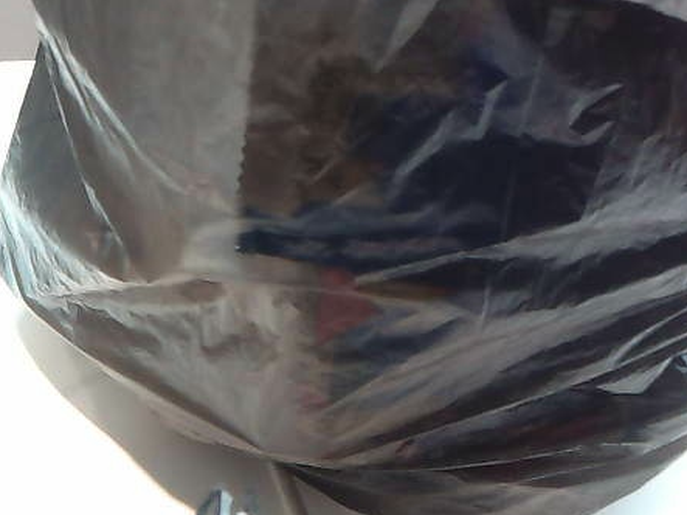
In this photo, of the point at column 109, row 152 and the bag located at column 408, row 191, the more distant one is the point at column 109, row 152.
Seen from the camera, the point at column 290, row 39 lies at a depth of 14.7 cm.
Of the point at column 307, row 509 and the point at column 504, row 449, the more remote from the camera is the point at column 307, row 509.
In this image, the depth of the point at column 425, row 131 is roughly 15.5 cm.
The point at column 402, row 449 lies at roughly 21.9 cm from the camera.
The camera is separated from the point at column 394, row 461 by 22.2 cm.
